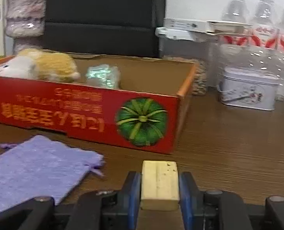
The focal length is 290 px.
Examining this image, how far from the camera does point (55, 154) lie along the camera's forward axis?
29.3 cm

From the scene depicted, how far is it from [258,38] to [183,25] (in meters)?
0.161

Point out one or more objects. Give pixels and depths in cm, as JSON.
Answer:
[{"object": "small pale wooden block", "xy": [160, 185], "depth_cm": 12.6}, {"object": "shallow red cardboard box", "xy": [77, 108], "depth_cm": 33.4}, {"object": "small shiny green packet", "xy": [102, 75], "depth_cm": 49.7}, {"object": "wooden bench", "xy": [276, 161], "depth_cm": 32.0}, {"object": "yellow-and-white plush toy", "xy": [46, 66], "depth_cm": 41.5}]

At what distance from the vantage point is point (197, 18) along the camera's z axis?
2.012 ft

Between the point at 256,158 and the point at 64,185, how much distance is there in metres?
0.222

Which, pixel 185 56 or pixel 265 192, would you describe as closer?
pixel 265 192

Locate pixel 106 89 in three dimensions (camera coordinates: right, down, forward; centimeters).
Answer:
(-3.9, -2.7, 31.5)

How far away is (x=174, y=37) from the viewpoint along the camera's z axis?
522 millimetres

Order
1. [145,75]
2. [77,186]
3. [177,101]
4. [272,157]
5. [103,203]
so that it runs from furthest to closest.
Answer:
[145,75], [272,157], [177,101], [77,186], [103,203]

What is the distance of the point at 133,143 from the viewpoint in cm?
33.2

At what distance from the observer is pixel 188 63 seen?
50.5 cm

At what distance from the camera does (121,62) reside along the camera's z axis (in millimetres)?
535

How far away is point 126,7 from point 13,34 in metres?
0.277

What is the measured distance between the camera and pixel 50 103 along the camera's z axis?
1.117ft

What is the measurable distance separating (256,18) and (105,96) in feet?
1.401

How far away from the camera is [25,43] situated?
2.055ft

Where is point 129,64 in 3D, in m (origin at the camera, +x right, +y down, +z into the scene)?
(-0.023, -0.094, 0.533)

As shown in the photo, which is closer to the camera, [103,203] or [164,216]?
[103,203]
